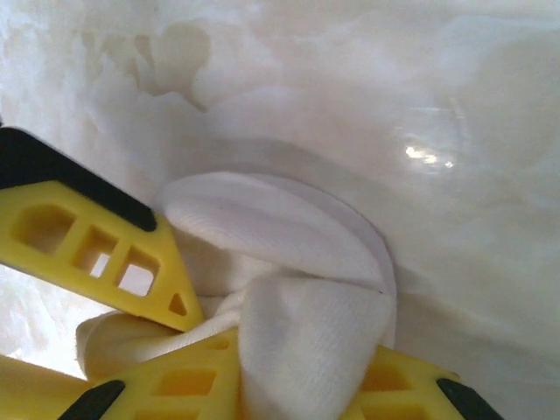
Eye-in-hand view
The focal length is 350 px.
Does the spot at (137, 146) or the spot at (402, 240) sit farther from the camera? The spot at (137, 146).
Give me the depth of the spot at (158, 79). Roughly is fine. 13 cm.
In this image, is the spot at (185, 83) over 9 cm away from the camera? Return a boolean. True
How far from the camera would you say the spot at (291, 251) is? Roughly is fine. 8 cm.
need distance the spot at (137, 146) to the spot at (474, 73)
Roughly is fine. 12 cm.
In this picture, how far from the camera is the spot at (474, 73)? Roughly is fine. 7 cm.
